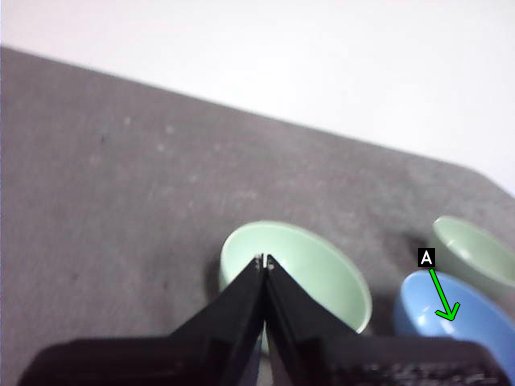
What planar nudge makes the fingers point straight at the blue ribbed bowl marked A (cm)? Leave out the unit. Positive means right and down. (21.1, 20.4)
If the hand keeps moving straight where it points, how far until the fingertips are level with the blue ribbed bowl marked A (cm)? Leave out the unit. 22.3
